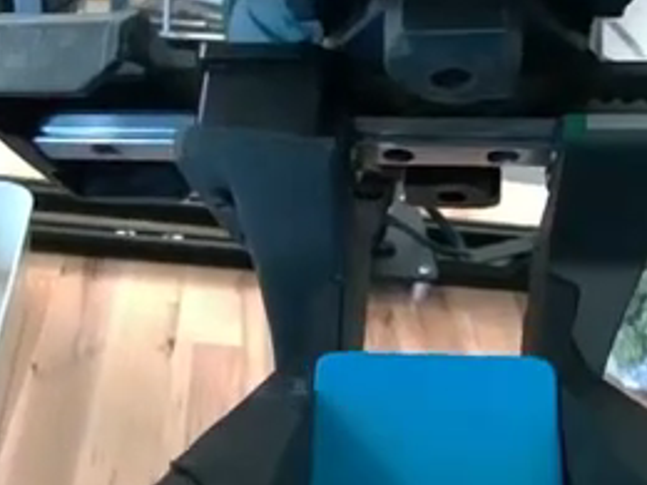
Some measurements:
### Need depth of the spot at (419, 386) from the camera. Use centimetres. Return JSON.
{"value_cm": 9.4}

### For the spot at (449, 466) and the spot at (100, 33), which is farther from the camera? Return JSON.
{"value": "spot at (100, 33)"}

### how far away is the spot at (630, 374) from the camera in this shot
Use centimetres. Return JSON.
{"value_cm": 56.1}

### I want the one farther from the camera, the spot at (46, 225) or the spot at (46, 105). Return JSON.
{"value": "spot at (46, 225)"}

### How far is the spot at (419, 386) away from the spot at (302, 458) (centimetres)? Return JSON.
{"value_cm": 1.6}

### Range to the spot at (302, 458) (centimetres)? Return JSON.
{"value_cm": 8.8}

